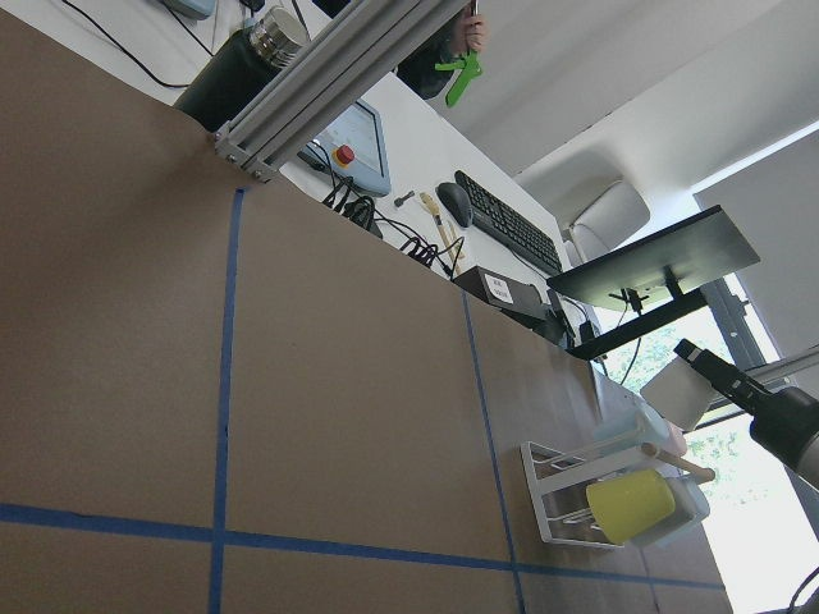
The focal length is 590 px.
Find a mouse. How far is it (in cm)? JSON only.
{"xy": [453, 195], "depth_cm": 124.7}
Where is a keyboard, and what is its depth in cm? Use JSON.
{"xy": [495, 218], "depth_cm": 140.4}
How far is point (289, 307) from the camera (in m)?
0.596
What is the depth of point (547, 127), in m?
2.441
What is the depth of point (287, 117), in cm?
57.6
